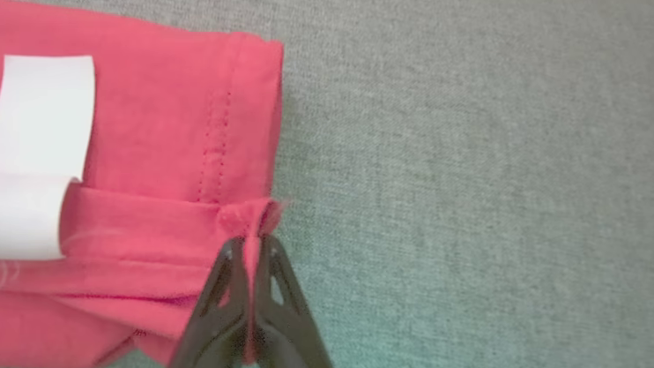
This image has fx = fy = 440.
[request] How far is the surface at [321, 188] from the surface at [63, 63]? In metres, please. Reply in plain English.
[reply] In the real scene, the surface at [321, 188] and the surface at [63, 63] are separated by 0.089 metres, point to point.
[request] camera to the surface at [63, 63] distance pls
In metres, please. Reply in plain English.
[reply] The estimated depth of the surface at [63, 63] from the camera is 0.121 metres.
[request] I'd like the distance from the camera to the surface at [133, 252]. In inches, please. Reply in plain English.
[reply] The distance between the lens and the surface at [133, 252] is 4.0 inches.
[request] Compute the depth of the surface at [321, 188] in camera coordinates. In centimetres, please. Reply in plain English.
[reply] The surface at [321, 188] has a depth from the camera of 14.4 centimetres.
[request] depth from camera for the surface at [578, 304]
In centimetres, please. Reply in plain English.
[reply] Measured from the camera, the surface at [578, 304] is 15.3 centimetres away.
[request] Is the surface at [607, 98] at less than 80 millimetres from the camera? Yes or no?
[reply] no
